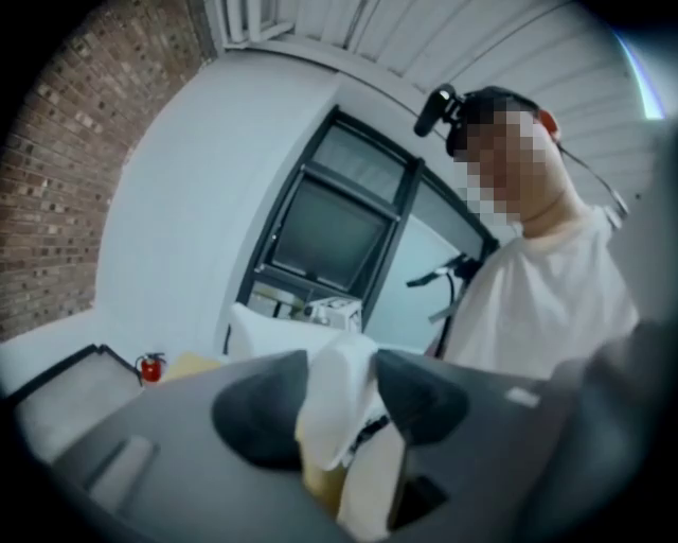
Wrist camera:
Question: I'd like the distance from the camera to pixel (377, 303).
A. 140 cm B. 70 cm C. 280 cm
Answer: A

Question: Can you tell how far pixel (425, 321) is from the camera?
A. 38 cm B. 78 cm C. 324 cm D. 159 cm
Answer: D

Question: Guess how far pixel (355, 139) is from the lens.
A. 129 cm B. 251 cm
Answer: A

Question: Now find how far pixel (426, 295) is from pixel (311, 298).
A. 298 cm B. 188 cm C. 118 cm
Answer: C

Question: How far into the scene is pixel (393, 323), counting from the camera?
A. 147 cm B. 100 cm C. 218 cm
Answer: A

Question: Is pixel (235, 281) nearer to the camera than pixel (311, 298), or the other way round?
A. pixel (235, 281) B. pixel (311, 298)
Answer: A

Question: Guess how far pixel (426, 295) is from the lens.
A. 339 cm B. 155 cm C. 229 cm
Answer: B

